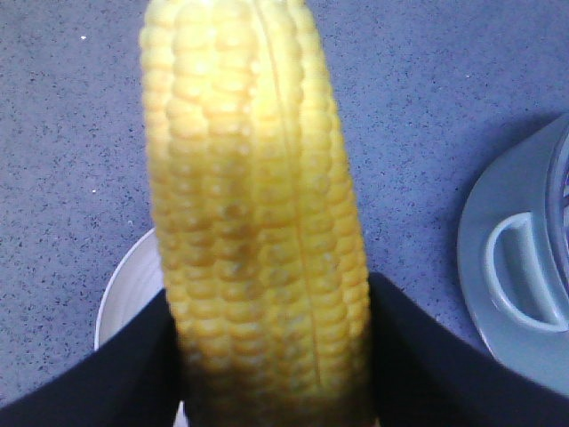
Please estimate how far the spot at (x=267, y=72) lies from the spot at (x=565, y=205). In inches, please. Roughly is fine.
10
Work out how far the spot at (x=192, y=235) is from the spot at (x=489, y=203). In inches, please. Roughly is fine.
12
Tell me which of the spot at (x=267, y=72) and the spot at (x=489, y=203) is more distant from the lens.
spot at (x=489, y=203)
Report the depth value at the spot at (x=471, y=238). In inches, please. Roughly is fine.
13
